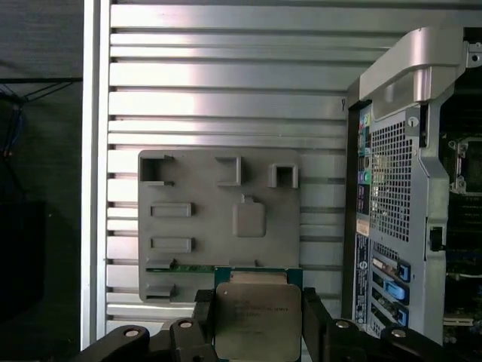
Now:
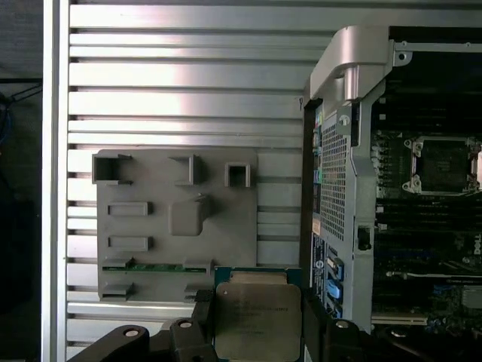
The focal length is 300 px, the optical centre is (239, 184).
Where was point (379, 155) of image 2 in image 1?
hidden
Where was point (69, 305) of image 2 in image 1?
[109, 306]
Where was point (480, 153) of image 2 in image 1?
out of view
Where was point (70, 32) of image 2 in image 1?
[111, 32]
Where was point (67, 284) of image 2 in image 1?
[106, 286]
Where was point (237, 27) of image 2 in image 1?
[280, 28]
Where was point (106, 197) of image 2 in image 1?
[148, 198]
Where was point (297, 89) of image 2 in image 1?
[339, 90]
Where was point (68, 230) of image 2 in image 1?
[107, 231]
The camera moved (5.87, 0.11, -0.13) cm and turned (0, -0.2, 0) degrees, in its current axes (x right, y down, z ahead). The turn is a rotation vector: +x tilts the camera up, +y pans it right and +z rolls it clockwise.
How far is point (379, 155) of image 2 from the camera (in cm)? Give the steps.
In image 1: hidden, so can't triangulate
Depth by eye ≈ 38.1 cm
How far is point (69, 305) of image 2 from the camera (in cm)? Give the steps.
In image 1: (109, 306)
Lens distortion: small
With the camera's turn undone = (109, 306) rotated by (0, 0.2, 0) degrees = (110, 306)
Disparity in x = 110 − 69 = 41 px
Pixels from centre = 110 − 239 = -129 px
Depth = (focal length × move right − pixels from centre × move ahead) / disparity = (300 × 5.87 − (-129) × (-0.13)) / 41 = (1761 − 16.77) / 41 = 1744.23 / 41 = 42.5 cm
